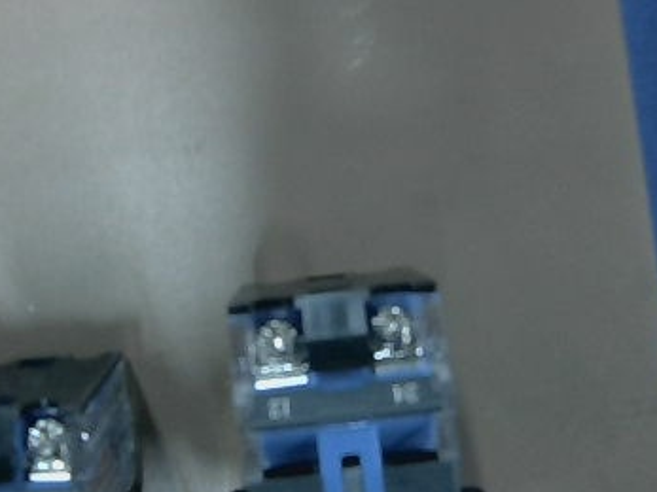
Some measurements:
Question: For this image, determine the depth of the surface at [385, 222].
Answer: Approx. 186mm

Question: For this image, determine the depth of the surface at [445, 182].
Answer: Approx. 185mm

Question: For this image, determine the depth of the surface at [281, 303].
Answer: Approx. 148mm

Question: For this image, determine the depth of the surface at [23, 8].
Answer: Approx. 178mm

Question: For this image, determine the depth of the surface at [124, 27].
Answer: Approx. 179mm

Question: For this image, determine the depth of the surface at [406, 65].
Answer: Approx. 182mm

